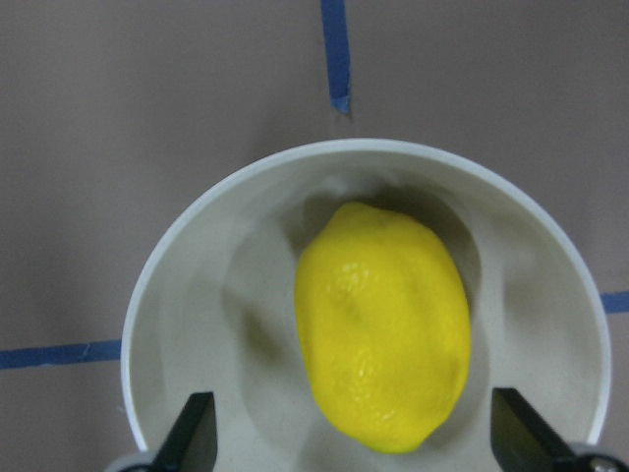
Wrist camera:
Prompt: How far does the surface at (109, 186) sit from the surface at (534, 164)? Answer in cm.
Response: 18.6 centimeters.

Prompt: Compute the depth of the surface at (185, 438) in camera coordinates. Answer in cm.
Response: 11.8 centimeters.

Prompt: How far does the surface at (329, 94) lie from the point of view of this shot? Answer in cm.
Response: 19.3 centimeters.

Prompt: The surface at (428, 381) or the surface at (601, 246), farther from camera?
Response: The surface at (601, 246).

